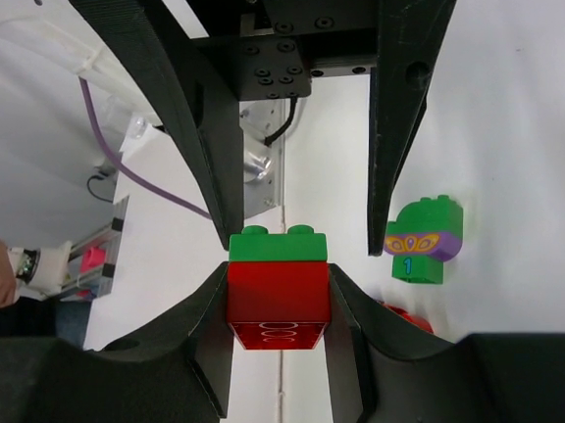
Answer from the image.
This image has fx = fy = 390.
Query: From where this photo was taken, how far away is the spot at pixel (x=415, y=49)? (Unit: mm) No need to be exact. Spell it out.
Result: One hundred fourteen millimetres.
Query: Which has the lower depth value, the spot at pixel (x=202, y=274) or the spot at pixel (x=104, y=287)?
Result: The spot at pixel (x=202, y=274).
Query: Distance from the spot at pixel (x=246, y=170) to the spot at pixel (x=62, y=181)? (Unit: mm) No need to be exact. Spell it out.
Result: One thousand one hundred three millimetres.
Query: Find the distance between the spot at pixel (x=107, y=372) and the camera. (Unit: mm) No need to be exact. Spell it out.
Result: Forty-three millimetres.
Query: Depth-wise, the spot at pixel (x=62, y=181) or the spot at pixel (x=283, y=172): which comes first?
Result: The spot at pixel (x=283, y=172).
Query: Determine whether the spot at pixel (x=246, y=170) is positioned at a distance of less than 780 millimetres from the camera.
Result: Yes.
